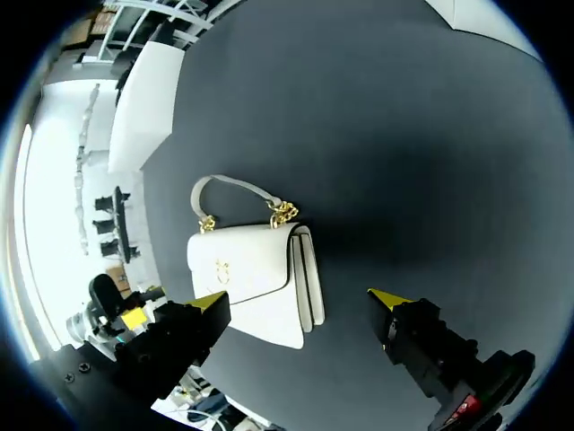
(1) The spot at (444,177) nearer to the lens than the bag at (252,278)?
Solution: Yes.
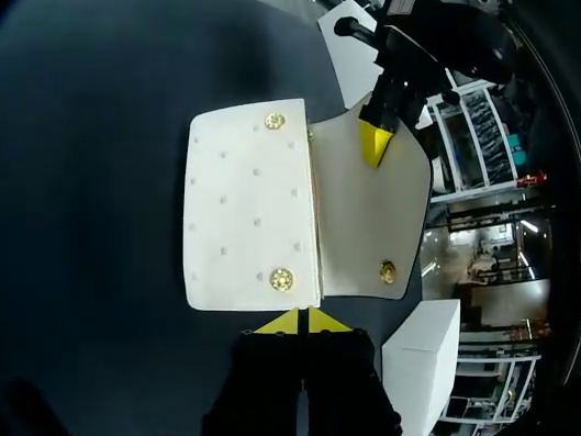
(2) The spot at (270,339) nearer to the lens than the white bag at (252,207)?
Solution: Yes.
